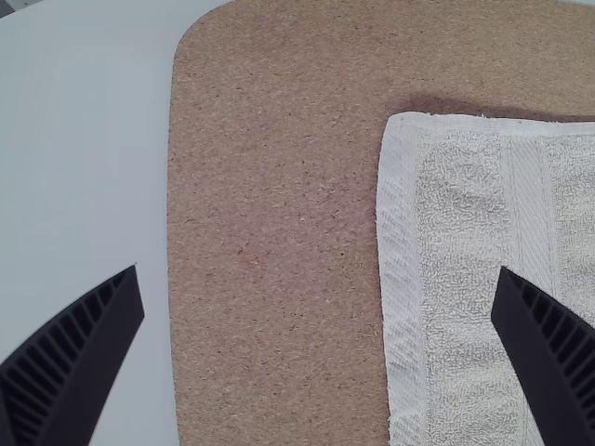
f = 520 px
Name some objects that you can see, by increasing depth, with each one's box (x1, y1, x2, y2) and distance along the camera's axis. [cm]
- white towel: [377, 112, 595, 446], 23.5 cm
- brown cork mat: [168, 0, 595, 446], 24.5 cm

